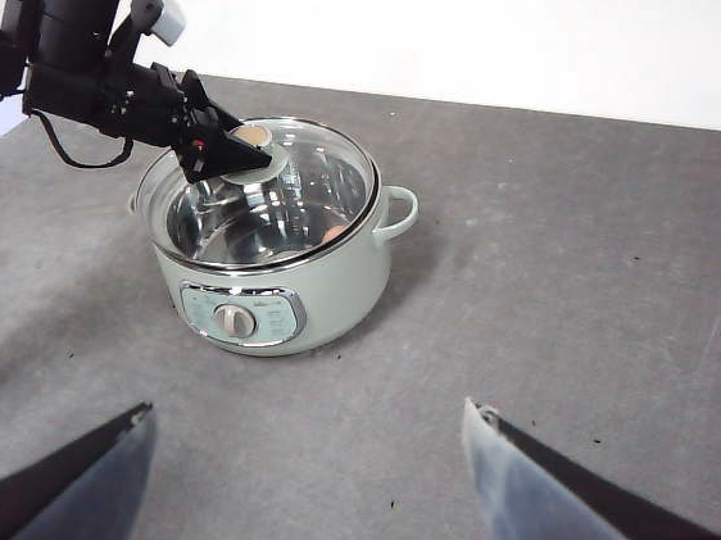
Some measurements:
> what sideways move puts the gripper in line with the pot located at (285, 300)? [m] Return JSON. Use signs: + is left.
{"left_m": 0.031}
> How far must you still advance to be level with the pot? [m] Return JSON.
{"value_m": 0.371}
